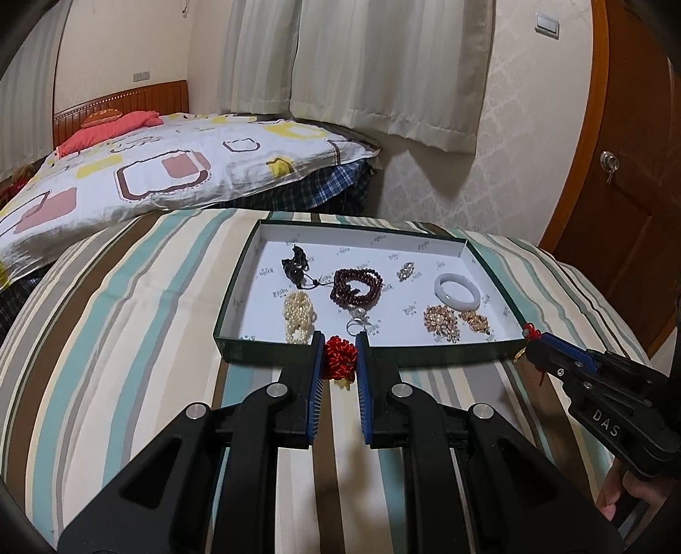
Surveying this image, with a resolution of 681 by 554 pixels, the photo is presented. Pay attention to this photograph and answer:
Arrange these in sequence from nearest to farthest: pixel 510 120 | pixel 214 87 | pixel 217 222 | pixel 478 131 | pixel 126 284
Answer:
pixel 126 284
pixel 217 222
pixel 510 120
pixel 478 131
pixel 214 87

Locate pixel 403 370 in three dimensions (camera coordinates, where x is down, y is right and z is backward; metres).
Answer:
(0.088, 0.059, -0.231)

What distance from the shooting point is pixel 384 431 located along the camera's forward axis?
0.205 ft

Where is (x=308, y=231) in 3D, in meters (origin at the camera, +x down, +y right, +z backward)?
(-0.065, -0.046, -0.367)

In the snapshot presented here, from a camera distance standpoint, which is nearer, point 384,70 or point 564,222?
point 564,222

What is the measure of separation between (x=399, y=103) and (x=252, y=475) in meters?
1.027

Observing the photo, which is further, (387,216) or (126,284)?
(387,216)

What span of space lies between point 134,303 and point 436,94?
3.007 feet

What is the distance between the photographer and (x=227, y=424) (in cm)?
6.4

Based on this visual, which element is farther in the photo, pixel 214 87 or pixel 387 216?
pixel 214 87

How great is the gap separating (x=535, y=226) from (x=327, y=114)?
909 millimetres

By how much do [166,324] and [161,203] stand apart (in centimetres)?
38.3

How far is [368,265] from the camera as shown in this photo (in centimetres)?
35.6

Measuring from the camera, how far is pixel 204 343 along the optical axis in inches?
8.74

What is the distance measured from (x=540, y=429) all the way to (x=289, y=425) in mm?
272

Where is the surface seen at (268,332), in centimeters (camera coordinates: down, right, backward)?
(5.4, -7.0, -24.5)

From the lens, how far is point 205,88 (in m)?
1.609

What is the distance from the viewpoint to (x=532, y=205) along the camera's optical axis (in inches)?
27.20

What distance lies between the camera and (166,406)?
163mm

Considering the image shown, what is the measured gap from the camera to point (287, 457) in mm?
156

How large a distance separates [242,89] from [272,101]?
273 mm

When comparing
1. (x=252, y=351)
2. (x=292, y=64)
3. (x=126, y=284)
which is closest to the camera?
(x=252, y=351)

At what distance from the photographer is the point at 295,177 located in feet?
2.440
